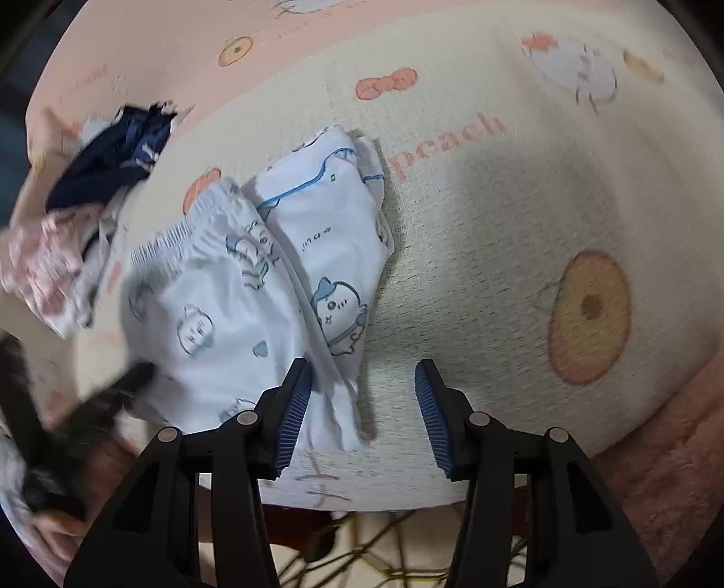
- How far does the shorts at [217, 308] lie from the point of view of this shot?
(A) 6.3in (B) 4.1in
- A
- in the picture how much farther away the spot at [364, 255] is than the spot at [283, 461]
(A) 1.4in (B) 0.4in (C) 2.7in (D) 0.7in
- C
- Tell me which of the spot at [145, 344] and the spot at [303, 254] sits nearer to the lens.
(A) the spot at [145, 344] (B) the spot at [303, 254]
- B
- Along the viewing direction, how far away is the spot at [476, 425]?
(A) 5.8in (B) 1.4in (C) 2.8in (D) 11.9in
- C
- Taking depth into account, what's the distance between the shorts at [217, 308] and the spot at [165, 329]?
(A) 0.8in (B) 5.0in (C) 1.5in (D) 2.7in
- D
